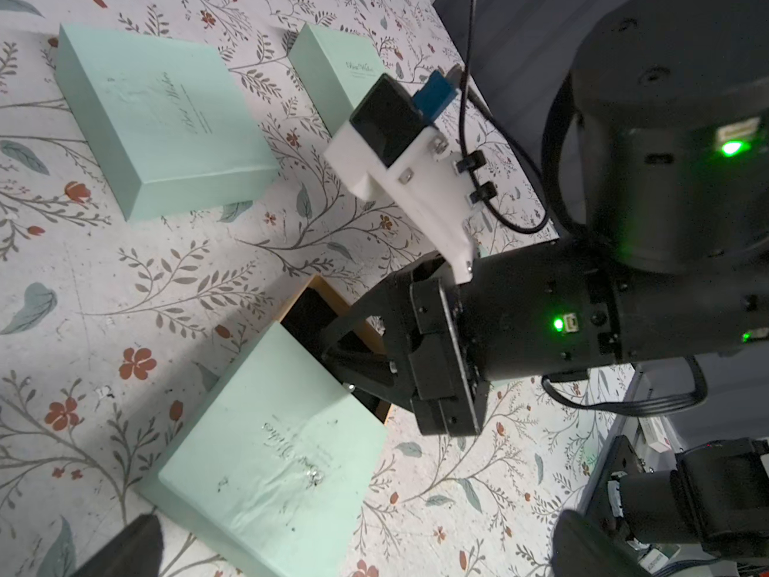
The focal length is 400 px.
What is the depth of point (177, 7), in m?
0.311
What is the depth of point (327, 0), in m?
0.467
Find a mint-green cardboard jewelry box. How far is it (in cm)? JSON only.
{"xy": [263, 476], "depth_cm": 17.8}
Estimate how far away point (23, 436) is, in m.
0.163
